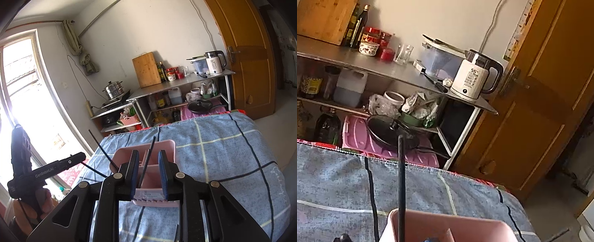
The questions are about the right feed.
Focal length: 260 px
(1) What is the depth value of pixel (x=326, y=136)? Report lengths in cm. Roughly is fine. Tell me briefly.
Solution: Pixel (x=326, y=136) is at a depth of 144 cm.
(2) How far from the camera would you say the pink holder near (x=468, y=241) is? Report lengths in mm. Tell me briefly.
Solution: The distance from the camera to the pink holder near (x=468, y=241) is 260 mm.
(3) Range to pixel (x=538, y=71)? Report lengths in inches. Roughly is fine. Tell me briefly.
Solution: The estimated depth of pixel (x=538, y=71) from the camera is 57 in.
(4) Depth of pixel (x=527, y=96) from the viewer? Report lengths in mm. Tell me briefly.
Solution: Looking through the camera, pixel (x=527, y=96) is about 1514 mm away.
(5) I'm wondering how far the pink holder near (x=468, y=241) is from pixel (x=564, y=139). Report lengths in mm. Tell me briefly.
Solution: The pink holder near (x=468, y=241) lies at a distance from pixel (x=564, y=139) of about 1782 mm.
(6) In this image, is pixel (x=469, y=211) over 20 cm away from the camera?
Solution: Yes
